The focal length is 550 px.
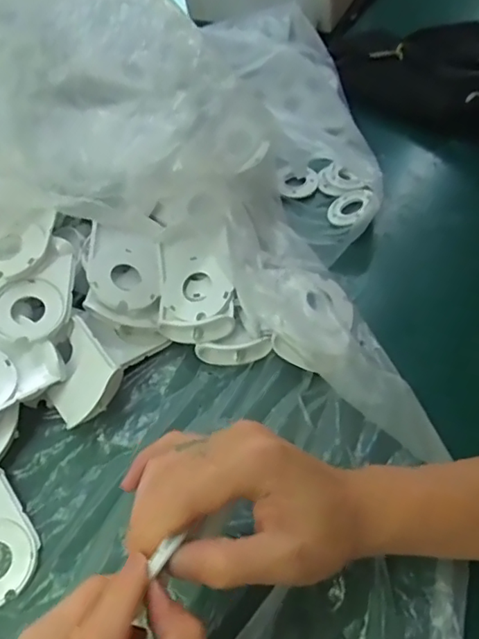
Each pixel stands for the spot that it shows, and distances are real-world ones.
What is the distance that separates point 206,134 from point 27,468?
267 millimetres

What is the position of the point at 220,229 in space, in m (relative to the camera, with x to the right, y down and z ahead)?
(-0.014, -0.068, 0.414)

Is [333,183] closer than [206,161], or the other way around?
[206,161]

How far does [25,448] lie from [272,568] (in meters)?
0.23

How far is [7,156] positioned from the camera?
34.8cm

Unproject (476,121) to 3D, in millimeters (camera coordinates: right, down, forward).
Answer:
(223, -186, 518)

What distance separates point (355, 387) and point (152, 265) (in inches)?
7.10

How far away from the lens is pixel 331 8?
0.64 metres

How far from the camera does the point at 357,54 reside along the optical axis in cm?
59.7

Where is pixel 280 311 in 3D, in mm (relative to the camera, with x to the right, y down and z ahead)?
(29, -6, 385)

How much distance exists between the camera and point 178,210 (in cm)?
45.3

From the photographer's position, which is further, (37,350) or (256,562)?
(37,350)

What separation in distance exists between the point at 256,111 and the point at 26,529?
0.37 m

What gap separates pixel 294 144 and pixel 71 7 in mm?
193

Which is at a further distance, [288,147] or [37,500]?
[288,147]

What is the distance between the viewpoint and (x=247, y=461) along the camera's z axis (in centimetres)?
24.5

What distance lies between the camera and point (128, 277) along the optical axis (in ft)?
1.39

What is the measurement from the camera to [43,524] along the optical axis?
35.6cm

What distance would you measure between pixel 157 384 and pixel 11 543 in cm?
13.9

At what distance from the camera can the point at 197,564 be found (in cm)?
23.1

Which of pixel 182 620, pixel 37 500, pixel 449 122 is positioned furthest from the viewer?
pixel 449 122

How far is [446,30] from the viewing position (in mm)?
602

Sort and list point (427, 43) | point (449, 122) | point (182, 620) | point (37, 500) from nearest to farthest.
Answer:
point (182, 620) < point (37, 500) < point (449, 122) < point (427, 43)
